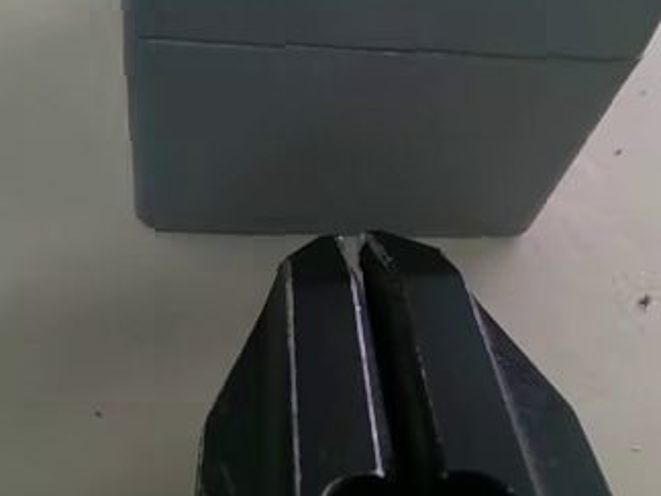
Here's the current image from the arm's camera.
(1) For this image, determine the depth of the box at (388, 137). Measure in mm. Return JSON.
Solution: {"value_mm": 111}
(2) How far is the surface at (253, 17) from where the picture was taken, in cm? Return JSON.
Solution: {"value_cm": 9.3}
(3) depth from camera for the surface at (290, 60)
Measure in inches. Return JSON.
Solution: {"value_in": 3.9}
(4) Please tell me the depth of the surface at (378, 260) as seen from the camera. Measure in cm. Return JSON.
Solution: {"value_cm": 10.0}
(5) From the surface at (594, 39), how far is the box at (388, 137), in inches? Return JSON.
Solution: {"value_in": 1.1}
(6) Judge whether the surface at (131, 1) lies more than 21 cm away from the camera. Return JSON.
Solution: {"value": false}
